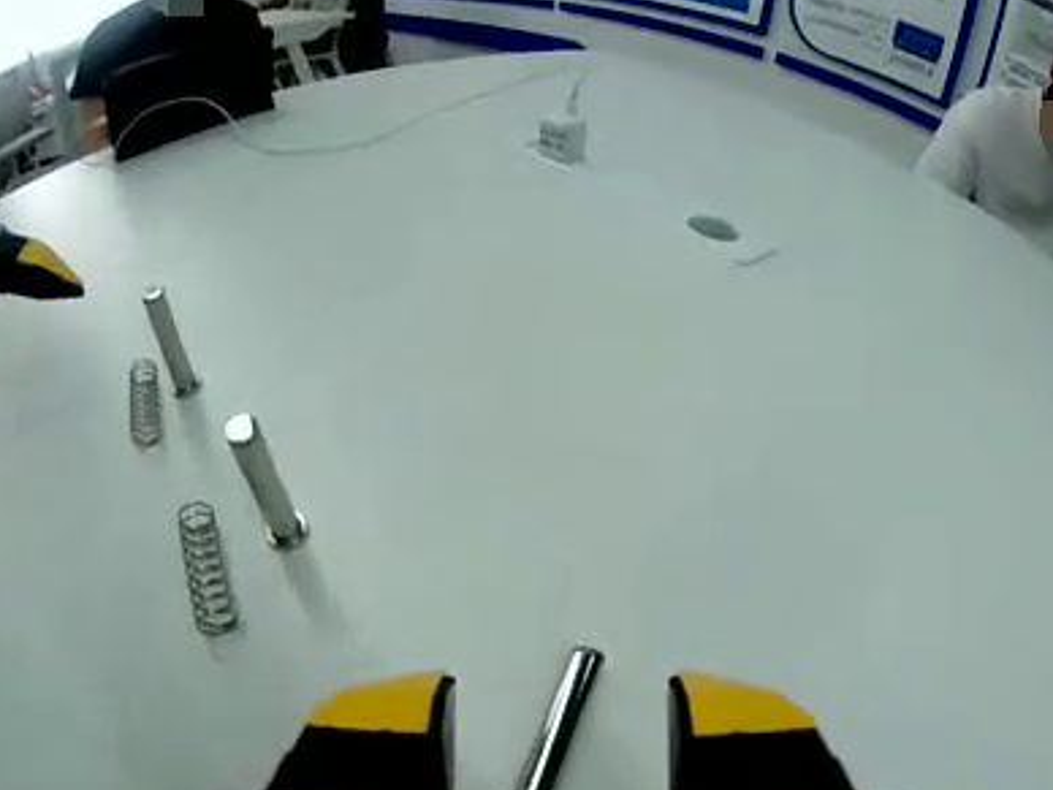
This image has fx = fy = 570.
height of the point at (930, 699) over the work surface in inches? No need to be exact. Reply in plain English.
Its height is 0 in.

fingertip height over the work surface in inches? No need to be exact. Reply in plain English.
The tips are 2 in up.

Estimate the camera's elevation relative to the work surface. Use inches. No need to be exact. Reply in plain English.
The camera is at 7 in.

